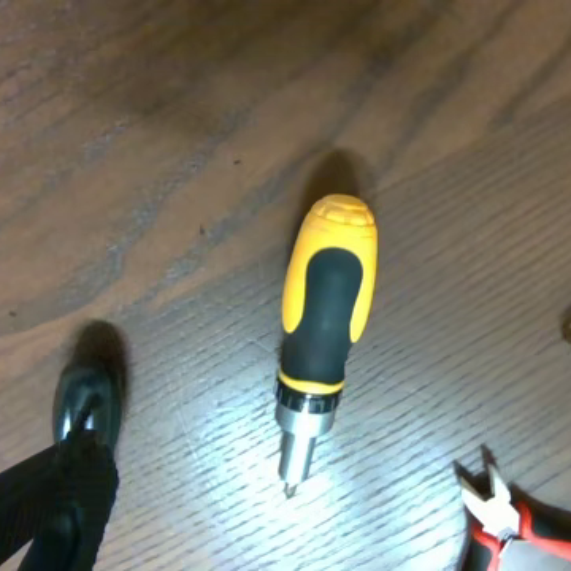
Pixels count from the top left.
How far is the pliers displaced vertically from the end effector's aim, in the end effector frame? 0.110 m down
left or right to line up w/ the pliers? right
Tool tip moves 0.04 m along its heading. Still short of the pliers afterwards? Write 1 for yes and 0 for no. 1
